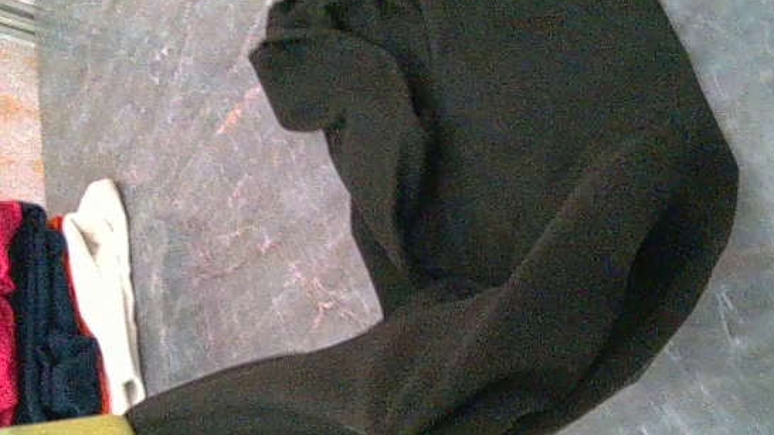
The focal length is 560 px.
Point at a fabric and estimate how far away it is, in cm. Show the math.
Location: (95, 231)
Opposite edges: (79, 303), (131, 292)
Apparent size = sqrt((131 - 79)^2 + (303 - 292)^2) = 53 px
Real size: about 4.3 cm
Distance from the camera = focal length * real size / apparent size = 560 * 4.3 / 53 = 45.4 cm
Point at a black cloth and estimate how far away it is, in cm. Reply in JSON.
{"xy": [496, 81], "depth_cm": 24.0}
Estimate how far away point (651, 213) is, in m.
0.188
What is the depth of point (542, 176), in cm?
22.4
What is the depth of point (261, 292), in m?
0.368
